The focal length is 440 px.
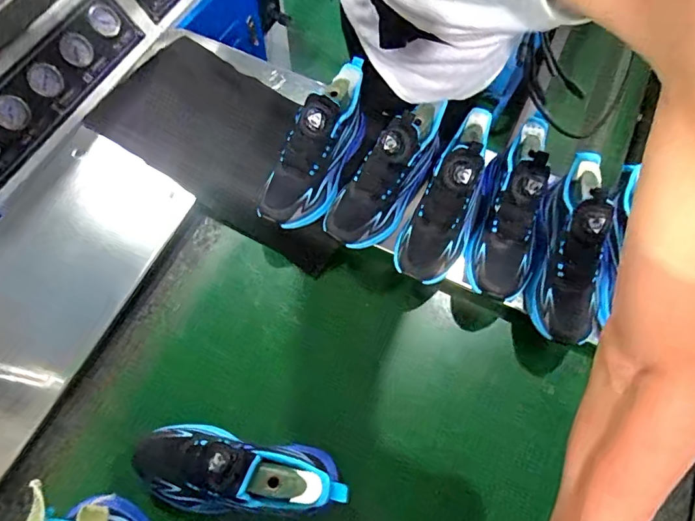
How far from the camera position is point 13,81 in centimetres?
73.5

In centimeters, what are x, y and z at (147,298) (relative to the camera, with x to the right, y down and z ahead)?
(-28.6, 5.4, 63.5)

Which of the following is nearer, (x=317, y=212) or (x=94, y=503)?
(x=94, y=503)

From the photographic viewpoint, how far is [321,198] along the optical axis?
639mm

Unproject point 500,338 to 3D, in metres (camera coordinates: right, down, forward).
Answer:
(0.220, 0.112, 0.638)

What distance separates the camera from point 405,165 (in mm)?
602

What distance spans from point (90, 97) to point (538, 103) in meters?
0.766

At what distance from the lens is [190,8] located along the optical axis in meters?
0.926

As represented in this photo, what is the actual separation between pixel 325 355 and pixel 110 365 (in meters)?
0.290

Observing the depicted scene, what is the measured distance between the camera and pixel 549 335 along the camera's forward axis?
57.5cm

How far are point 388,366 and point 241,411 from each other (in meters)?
0.213

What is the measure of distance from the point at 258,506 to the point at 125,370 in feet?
0.899

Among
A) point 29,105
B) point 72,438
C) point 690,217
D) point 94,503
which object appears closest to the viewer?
point 690,217

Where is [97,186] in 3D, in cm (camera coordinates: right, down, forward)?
(-38.9, -11.5, 69.0)

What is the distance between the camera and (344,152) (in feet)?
2.154

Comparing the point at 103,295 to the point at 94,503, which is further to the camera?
the point at 103,295

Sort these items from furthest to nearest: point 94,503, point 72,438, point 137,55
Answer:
point 137,55 → point 72,438 → point 94,503

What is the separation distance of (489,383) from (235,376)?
1.168ft

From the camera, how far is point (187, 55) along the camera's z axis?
0.747 meters

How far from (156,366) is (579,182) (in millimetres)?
621

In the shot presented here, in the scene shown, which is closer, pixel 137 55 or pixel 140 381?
pixel 140 381

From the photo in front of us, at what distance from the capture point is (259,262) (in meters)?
0.667

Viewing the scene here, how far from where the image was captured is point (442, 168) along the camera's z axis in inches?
23.15
